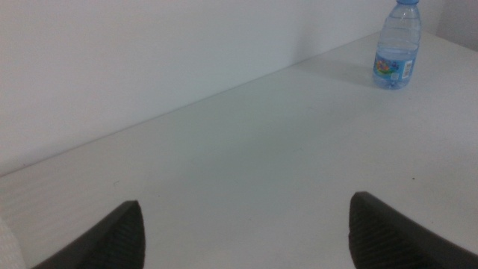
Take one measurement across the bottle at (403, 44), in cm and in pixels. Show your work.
Actual span ≈ 6.2 cm
Edge pixels: (379, 40), (418, 47)
Apparent span = √((418 − 379)² + (47 − 40)²) = 40 px
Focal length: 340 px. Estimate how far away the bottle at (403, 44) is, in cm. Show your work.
Distance = focal length × actual span / apparent span = 340 × 6.2 / 40 = 52.7 cm
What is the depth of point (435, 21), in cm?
85.1
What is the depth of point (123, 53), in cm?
52.1
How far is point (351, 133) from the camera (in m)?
0.526
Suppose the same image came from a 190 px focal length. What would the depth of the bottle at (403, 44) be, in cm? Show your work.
Distance = focal length × actual span / apparent span = 190 × 6.2 / 40 = 29.4 cm
